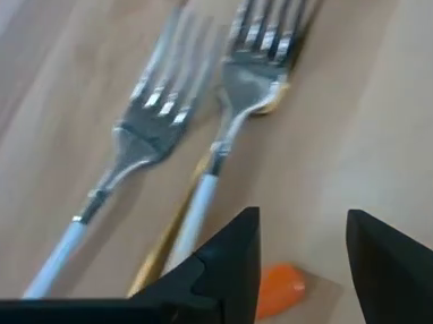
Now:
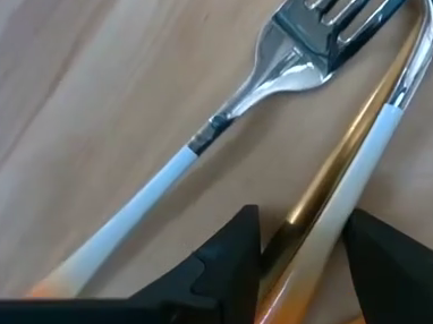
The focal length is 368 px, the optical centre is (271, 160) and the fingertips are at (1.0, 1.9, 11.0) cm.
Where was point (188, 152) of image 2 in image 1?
[79, 223]
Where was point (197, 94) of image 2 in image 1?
[77, 183]
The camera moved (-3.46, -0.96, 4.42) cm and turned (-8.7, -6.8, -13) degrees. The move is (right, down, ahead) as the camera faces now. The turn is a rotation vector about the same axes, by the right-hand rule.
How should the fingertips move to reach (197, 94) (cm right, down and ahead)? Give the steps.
Match in image 1: (77, 183)
Lens distortion: small
Corrected for the turn = (77, 183) rotated by (8.7, 6.8, 13) degrees = (134, 90)
Shift in x = 134 − 197 = -63 px
Pixels from centre = 134 − 271 = -137 px
Depth = (focal length × move right − pixels from centre × move ahead) ÷ shift = (368 × (-3.46) − (-137) × 4.42) ÷ (-63) = (-1273.28 − (-605.54)) ÷ (-63) = -667.74 ÷ (-63) = 10.6 cm
Right of the camera = (x − centre x) × depth ÷ focal length = (197 − 271) × 10.6 ÷ 368 = -2.1 cm
Down from the camera = (y − centre y) × depth ÷ focal length = (94 − 160) × 10.6 ÷ 368 = -1.9 cm
From the fingertips = (right, down, depth) − fingertips = (-2.1, -1.9, 10.6) − (1.0, 1.9, 11.0) = (-3.1, -3.8, -0.4) cm
Between the fingers? no
